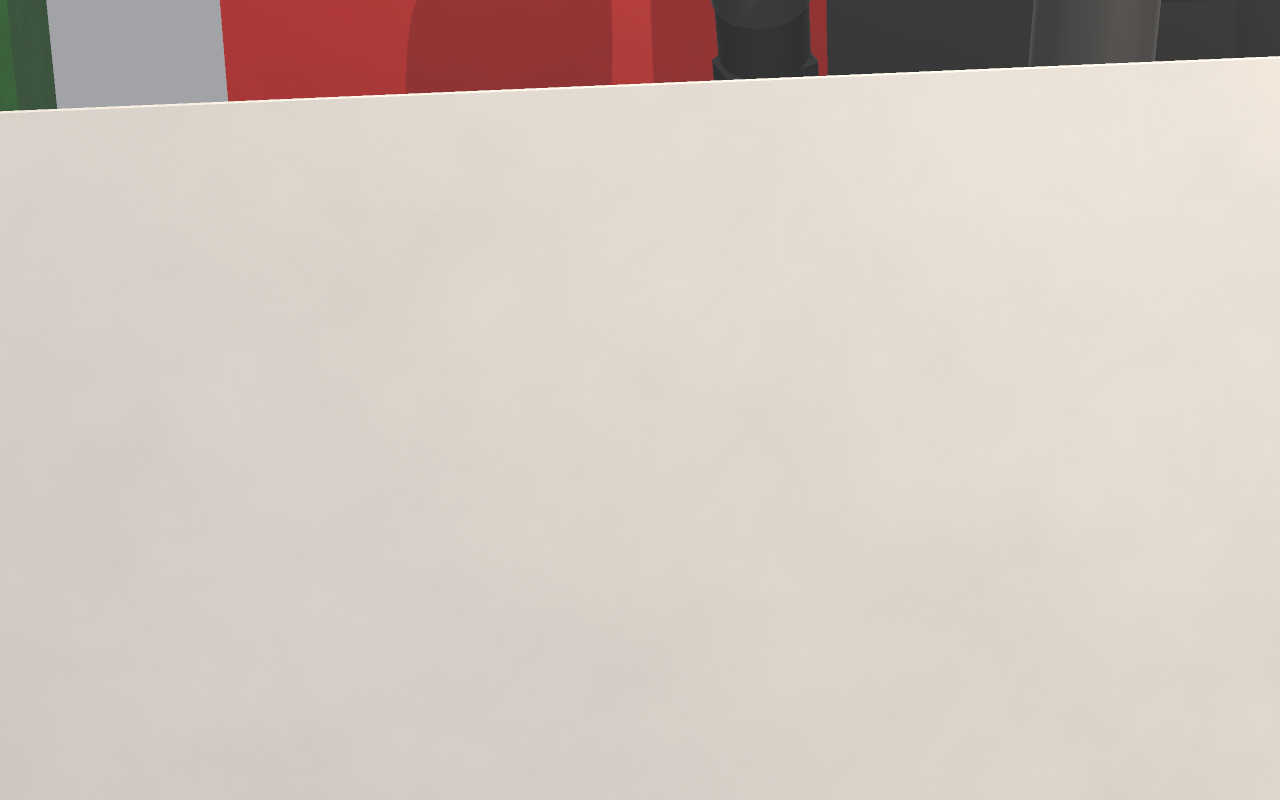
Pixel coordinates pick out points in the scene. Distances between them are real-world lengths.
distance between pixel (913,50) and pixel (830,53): 0.06m
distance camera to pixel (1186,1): 1.29m
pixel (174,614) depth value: 0.55m
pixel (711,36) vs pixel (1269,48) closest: Pixel (1269,48)
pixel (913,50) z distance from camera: 1.35m
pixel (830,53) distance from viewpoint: 1.37m
